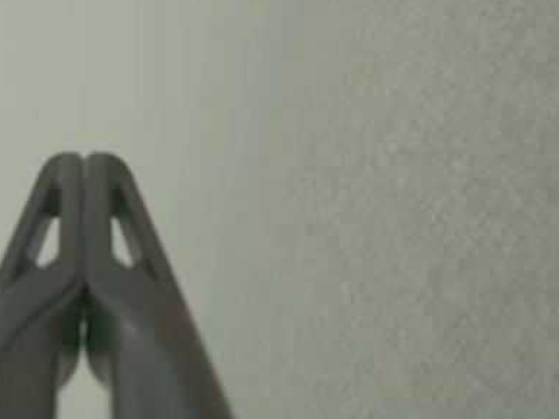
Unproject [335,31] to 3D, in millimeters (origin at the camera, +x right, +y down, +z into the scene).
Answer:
(28, -91, 369)

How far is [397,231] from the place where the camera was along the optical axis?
0.938 feet

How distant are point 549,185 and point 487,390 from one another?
2.52 inches

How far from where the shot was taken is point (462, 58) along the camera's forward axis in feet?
0.845

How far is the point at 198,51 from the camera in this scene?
721 millimetres

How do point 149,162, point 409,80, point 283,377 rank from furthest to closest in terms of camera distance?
1. point 149,162
2. point 283,377
3. point 409,80

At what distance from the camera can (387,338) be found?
0.286 m

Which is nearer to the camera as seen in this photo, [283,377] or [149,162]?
[283,377]

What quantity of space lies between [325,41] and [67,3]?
36.8cm

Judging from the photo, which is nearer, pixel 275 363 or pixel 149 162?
pixel 275 363

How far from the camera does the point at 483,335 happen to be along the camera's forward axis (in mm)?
239

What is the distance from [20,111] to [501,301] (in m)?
0.606

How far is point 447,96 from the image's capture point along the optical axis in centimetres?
26.5

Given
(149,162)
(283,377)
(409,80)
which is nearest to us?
(409,80)

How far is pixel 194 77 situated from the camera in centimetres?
73.9

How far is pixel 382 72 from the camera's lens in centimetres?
31.2

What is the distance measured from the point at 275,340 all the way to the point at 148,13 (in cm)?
40.6

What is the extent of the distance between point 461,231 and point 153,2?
1.645ft

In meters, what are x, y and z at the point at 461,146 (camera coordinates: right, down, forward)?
(0.058, -0.022, 0.255)

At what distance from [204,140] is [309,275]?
46.2 centimetres

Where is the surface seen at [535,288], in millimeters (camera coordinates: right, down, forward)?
(68, 21, 220)

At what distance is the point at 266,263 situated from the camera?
1.383ft

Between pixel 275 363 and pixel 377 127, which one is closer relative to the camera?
pixel 377 127
